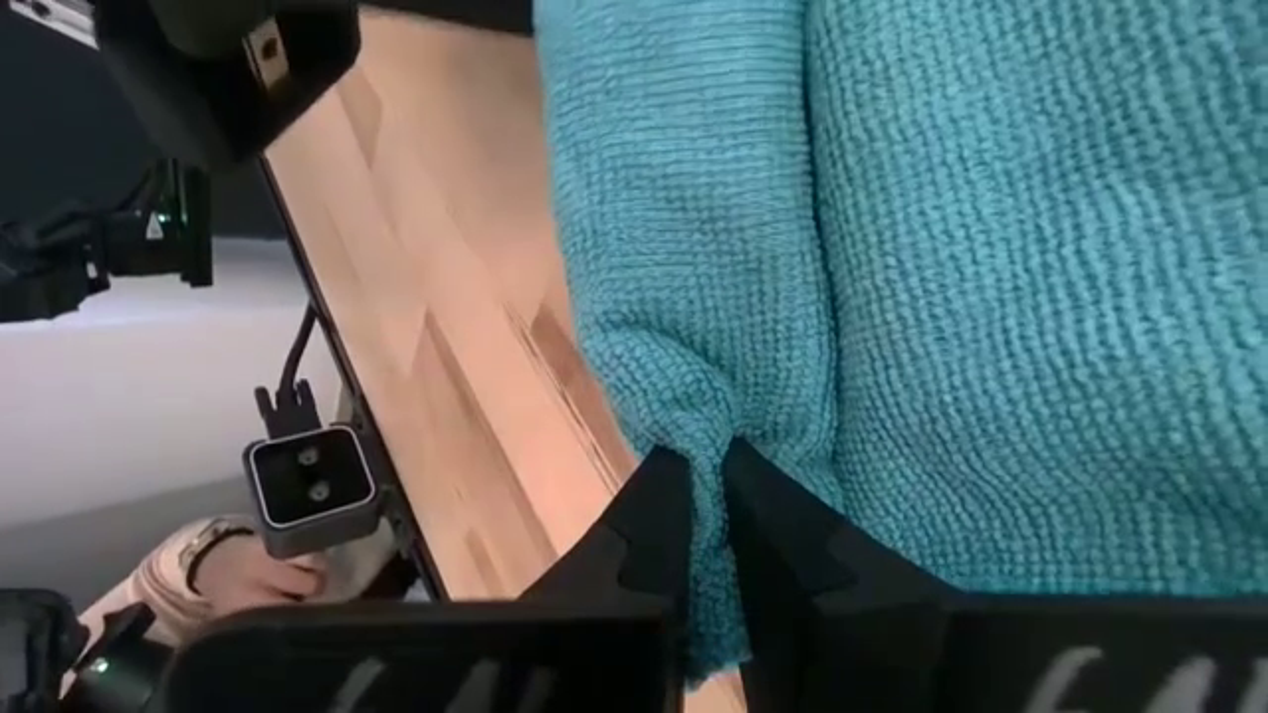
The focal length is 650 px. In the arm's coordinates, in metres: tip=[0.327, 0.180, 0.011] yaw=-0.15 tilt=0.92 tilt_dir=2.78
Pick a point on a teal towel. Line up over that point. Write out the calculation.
Teal towel: at (914, 199)
Where the gripper would land: (781, 445)
Gap right in the picture ≈ 0.022 m
Gap up in the picture ≈ 0.044 m
Picture right, in the arm's axes = (cos(yaw), sin(yaw)) = (cos(-0.15), sin(-0.15)) = (0.989, -0.149)
Picture up, in the arm's axes = (-sin(yaw), cos(yaw)) = (0.149, 0.989)
Move = gap right × picture right + gap up × picture up = 0.022 × (0.989, -0.149) + 0.044 × (0.149, 0.989) = (0.028, 0.040) m
Goal = tip + move = (0.327, 0.180) + (0.028, 0.040) = (0.355, 0.220) m
Length of the move = √(0.028² + 0.040²) = 0.049 m
Lined up before moving (within 0.02 m)? 0.049 ≥ 0.02, so no
